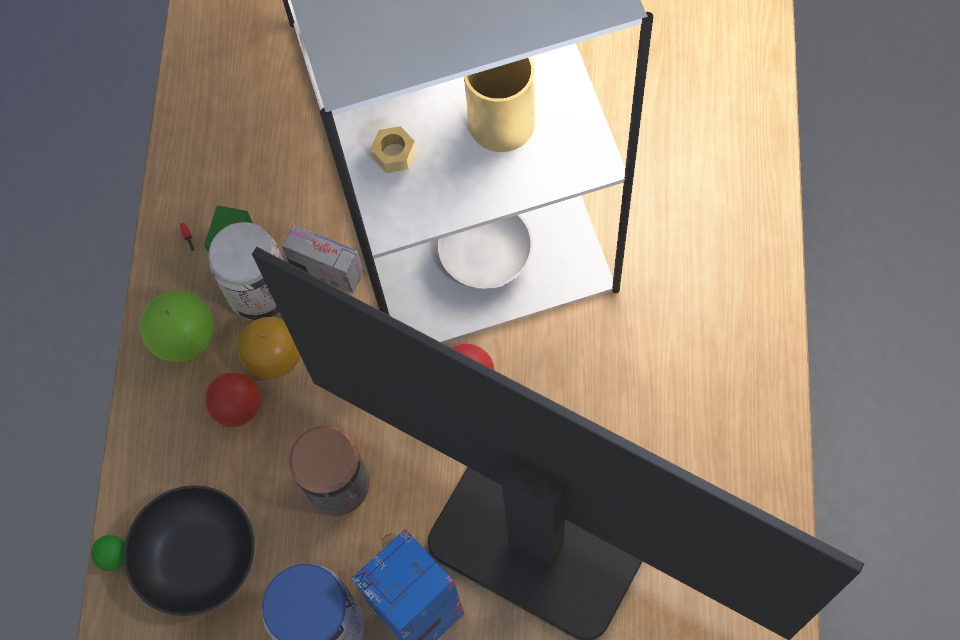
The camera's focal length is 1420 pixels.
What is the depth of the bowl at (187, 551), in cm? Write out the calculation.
Actual size ≈ 14.2 cm
Edges: (141, 598), (236, 503)
Size in pixels = √((236 − 141)² + (598 − 503)²) = 134 px
Distance from the camera = focal length × actual size / size in pixels = 1420 × 14.2 / 134 = 150.5 cm
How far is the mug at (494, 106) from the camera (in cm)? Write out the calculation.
Actual size ≈ 6.5 cm
Edges: (467, 109), (534, 102)
Size in pixels = √((534 − 467)² + (109 − 102)²) = 67 px
Distance from the camera = focal length × actual size / size in pixels = 1420 × 6.5 / 67 = 137.8 cm
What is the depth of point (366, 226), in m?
1.395
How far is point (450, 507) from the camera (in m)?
1.577
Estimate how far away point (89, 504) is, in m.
2.450
